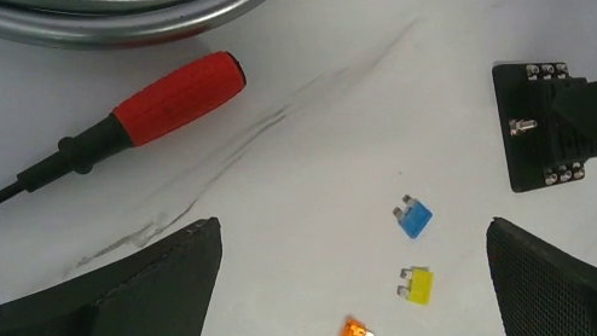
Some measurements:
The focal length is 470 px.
remaining gripper advance to the small orange fuse @ [354, 335] - 0.009 m
lateral correction for the blue fuse @ [413, 219] - Right
the yellow fuse @ [416, 291] camera depth - 0.267 m
